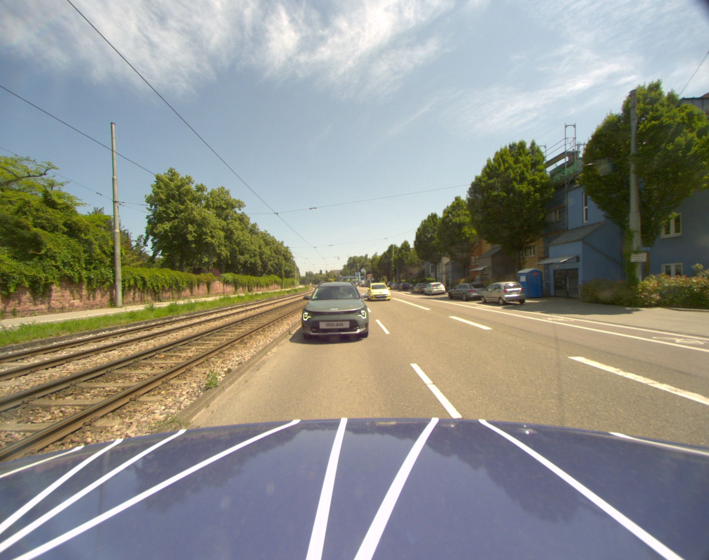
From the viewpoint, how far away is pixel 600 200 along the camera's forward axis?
50.7 feet

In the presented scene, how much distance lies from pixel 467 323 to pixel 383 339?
4028 mm

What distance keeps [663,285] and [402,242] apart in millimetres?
52995

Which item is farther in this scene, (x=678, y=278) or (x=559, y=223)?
(x=559, y=223)

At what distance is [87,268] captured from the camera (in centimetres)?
1473

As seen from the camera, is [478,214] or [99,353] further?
[478,214]

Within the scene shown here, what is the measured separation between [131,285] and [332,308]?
713 inches

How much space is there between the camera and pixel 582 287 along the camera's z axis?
1670cm

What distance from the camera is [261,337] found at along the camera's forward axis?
8664 millimetres

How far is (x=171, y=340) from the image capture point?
8360mm

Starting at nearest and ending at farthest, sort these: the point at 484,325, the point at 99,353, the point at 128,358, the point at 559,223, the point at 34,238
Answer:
1. the point at 128,358
2. the point at 99,353
3. the point at 484,325
4. the point at 34,238
5. the point at 559,223

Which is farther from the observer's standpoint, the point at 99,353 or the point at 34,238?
the point at 34,238

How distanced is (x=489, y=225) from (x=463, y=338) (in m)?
18.9

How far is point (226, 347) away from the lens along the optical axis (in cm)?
661

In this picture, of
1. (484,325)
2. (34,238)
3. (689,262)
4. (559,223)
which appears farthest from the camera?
(559,223)

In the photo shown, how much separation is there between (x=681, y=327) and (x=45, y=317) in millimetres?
26269

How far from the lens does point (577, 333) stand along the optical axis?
27.8ft

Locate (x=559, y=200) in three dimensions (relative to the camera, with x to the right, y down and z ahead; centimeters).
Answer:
(1718, -663, 2342)

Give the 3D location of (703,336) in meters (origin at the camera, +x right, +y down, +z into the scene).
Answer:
(10.20, 1.66, 8.25)

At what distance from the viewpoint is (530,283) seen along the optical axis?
2076cm

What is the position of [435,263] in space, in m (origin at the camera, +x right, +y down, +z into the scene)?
(13.70, -2.78, 46.36)

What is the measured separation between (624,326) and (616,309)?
4.76 metres

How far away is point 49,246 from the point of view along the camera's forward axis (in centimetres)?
1249
